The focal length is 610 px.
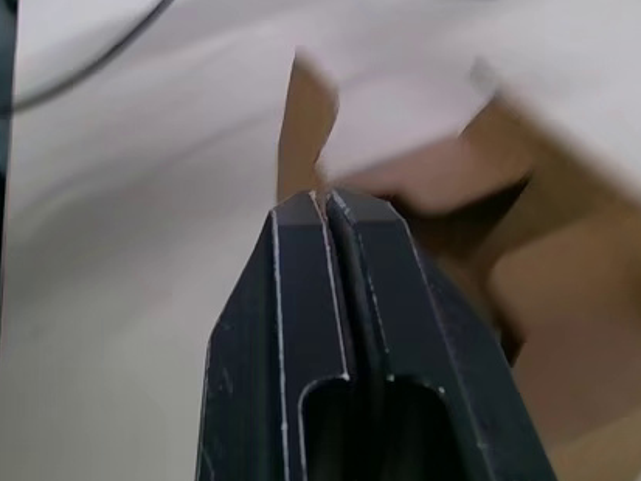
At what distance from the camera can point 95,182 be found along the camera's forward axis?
1.047 feet

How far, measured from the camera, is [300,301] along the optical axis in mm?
67

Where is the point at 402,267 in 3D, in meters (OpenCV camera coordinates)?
(0.009, 0.003, 0.071)

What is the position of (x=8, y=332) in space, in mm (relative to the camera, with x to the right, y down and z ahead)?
(-137, 40, 258)

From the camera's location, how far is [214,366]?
0.212 feet

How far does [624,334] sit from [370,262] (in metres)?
0.093

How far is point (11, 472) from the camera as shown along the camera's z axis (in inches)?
8.57

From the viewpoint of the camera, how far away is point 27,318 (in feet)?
0.862

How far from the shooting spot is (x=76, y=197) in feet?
1.023

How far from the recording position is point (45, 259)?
28.4cm

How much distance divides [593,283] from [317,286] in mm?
102

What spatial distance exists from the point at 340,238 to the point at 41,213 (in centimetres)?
27.1

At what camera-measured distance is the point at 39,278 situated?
0.277m

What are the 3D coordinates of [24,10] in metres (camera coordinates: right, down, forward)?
(-0.250, -0.194, 0.475)

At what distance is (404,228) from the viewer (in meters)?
0.077
